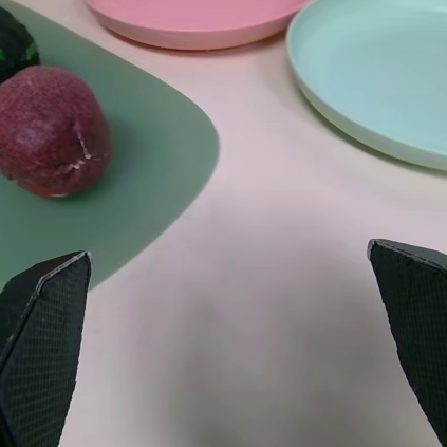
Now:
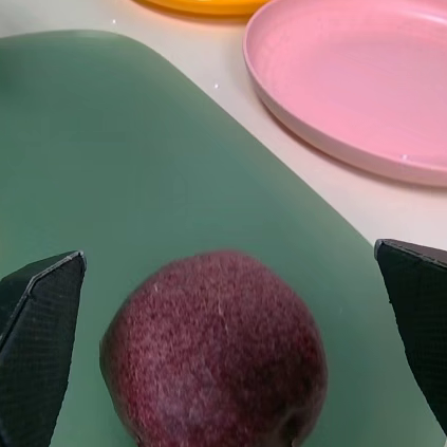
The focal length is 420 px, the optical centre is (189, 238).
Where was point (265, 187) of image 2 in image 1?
[107, 74]
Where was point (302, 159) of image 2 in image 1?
[135, 55]
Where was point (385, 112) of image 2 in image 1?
[193, 18]
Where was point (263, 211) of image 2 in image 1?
[105, 87]
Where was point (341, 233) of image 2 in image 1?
[158, 89]
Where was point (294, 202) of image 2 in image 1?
[127, 79]
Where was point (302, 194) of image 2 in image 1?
[133, 74]
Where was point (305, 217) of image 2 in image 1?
[134, 85]
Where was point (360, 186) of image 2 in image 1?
[175, 64]
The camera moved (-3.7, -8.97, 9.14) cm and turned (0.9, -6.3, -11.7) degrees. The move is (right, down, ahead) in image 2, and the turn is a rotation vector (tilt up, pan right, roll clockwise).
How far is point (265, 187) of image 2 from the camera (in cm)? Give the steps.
In image 1: (107, 74)
Lens distortion: small
Corrected for the turn = (107, 74) rotated by (-0.9, 6.3, 11.7) degrees = (188, 75)
Shift in y = 75 - 187 = -112 px
Pixels from centre = 75 - 238 = -163 px
Depth = (focal length * move down - pixels from centre * move ahead) / shift = (420 * (-8.97) - (-163) * 9.14) / (-112) = (-3767.4 - (-1489.82)) / (-112) = -2277.58 / (-112) = 20.3 cm
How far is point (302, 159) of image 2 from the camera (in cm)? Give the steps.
In image 1: (135, 55)
Lens distortion: small
Corrected for the turn = (135, 55) rotated by (-0.9, 6.3, 11.7) degrees = (218, 61)
Shift in y = 61 - 159 = -98 px
Pixels from centre = 61 - 238 = -177 px
Depth = (focal length * move down - pixels from centre * move ahead) / shift = (420 * (-8.97) - (-177) * 9.14) / (-98) = (-3767.4 - (-1617.78)) / (-98) = -2149.62 / (-98) = 21.9 cm
